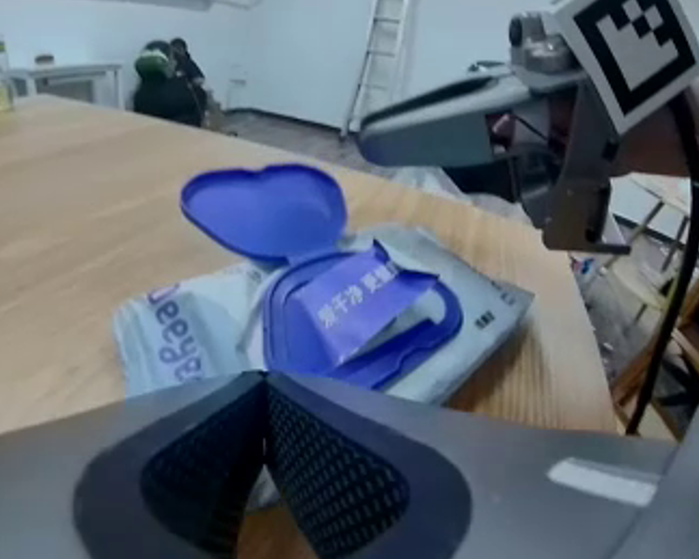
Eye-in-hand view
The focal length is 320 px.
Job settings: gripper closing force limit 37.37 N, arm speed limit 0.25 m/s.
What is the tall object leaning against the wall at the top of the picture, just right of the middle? It is a ladder.
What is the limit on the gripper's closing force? 37.37 N
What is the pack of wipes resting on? The pack of wipes is resting on a wooden table.
Measure how far the white soft-plastic wet-wipe pack at pixel (x=167, y=329) and the spot at pixel (x=320, y=63) are from each other. A rough figure will do. 411 cm
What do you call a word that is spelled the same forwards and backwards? A palindrome
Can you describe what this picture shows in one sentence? A pack of wipes with its blue-purple lid open lies on a wooden table, with robot grippers in the foreground and at the upper right, and a ladder against the wall of the room behind.
